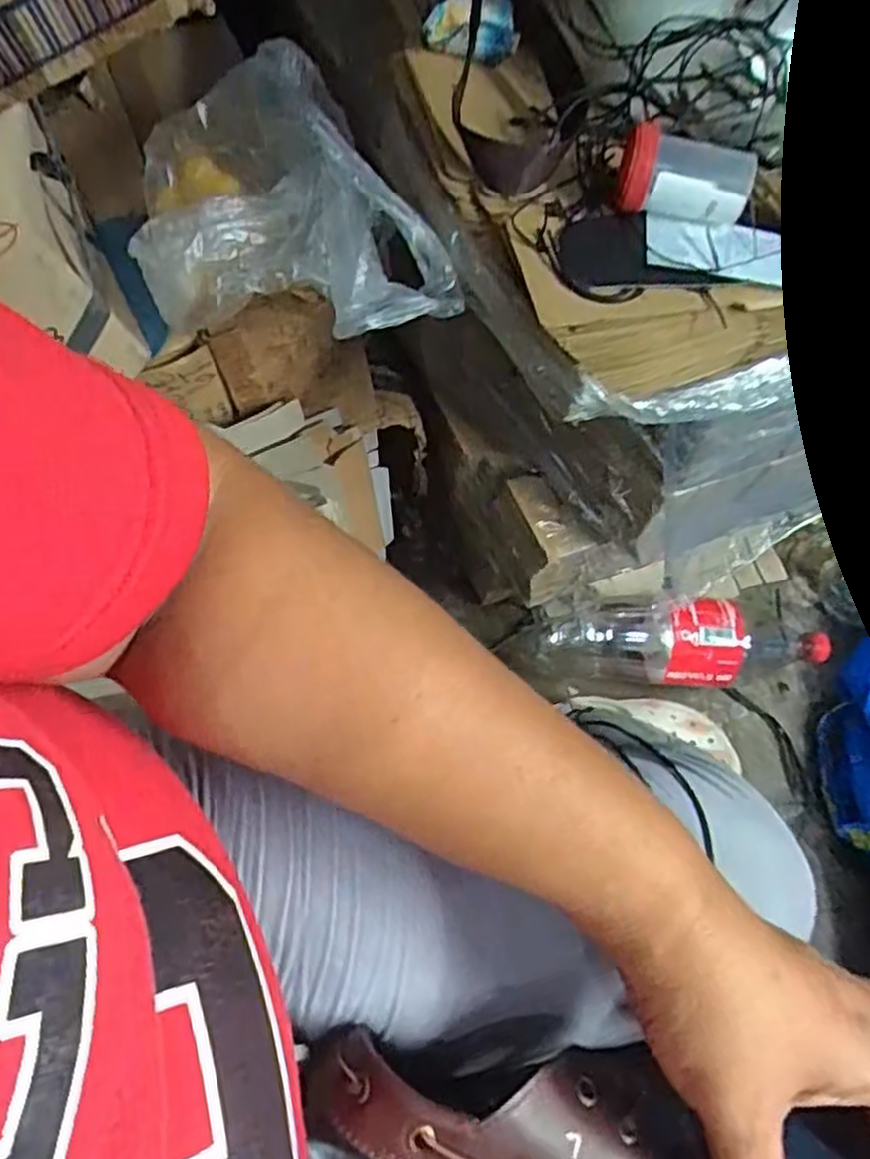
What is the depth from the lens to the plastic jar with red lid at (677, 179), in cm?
41.6
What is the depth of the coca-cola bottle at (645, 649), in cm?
77.7
